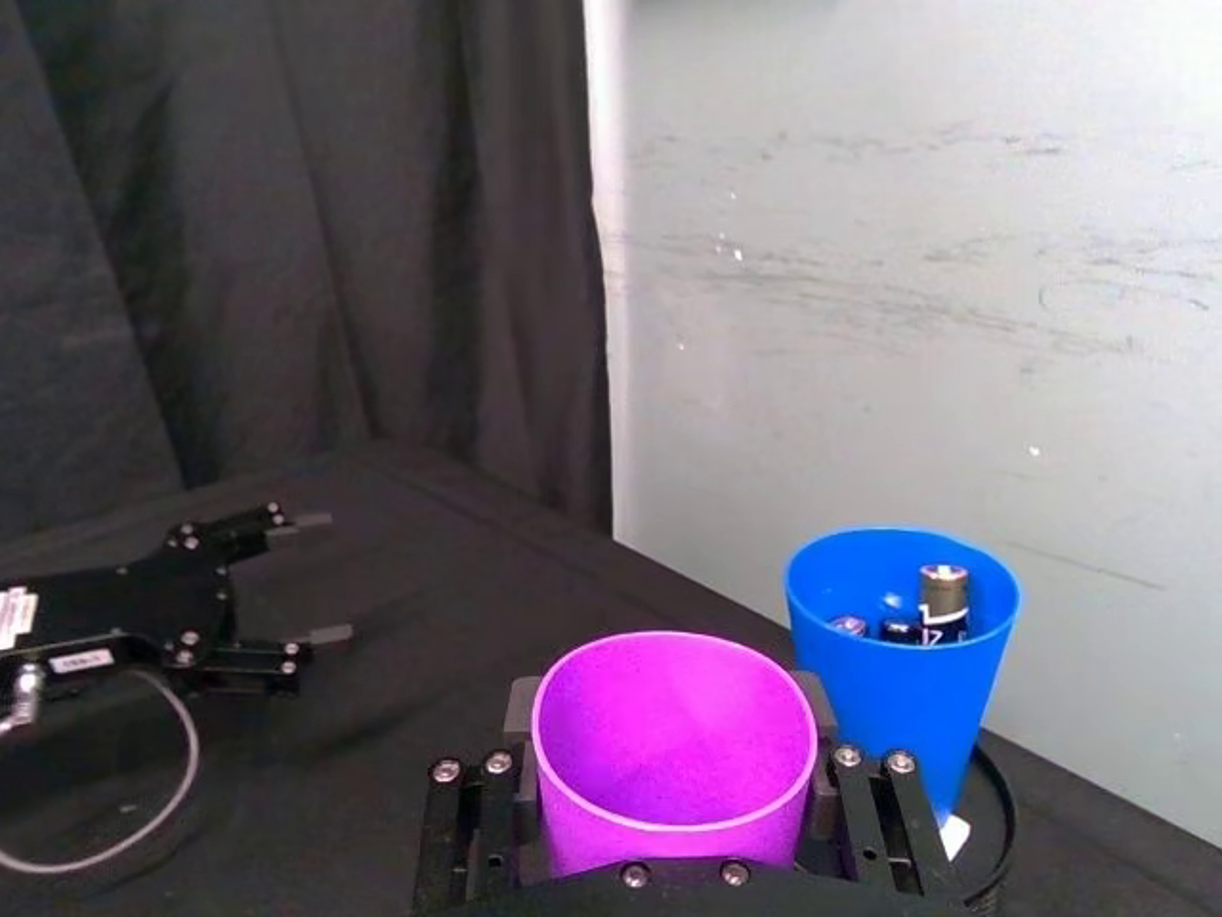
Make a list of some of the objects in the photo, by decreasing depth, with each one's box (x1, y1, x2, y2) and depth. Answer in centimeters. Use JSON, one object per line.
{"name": "battery", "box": [831, 615, 869, 636], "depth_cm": 23.8}
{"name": "battery", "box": [878, 619, 924, 644], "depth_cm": 23.6}
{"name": "battery", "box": [918, 564, 970, 646], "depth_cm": 21.9}
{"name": "blue cup", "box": [785, 529, 1020, 825], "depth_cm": 19.3}

